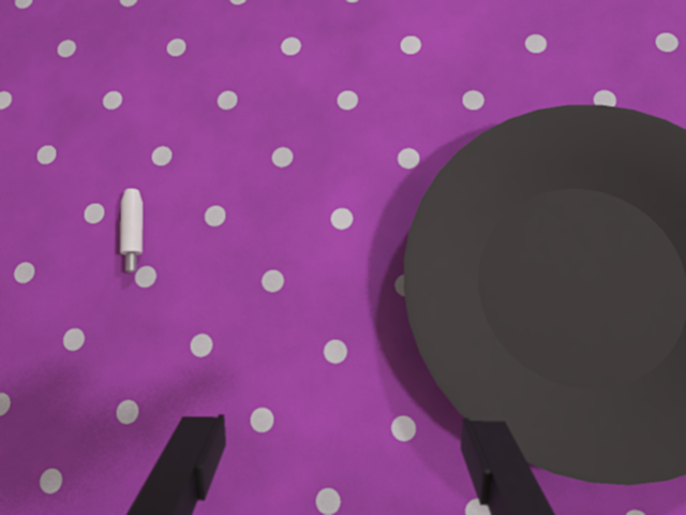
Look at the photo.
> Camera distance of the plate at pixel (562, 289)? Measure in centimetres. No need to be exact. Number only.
24
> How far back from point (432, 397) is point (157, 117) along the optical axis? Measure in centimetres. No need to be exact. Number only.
5
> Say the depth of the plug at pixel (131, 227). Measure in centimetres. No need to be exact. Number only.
26
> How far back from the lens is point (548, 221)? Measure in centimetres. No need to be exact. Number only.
25
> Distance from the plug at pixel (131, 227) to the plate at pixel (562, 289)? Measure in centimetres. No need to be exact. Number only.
23
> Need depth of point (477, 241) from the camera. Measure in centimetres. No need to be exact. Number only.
25
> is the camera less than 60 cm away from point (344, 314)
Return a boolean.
True
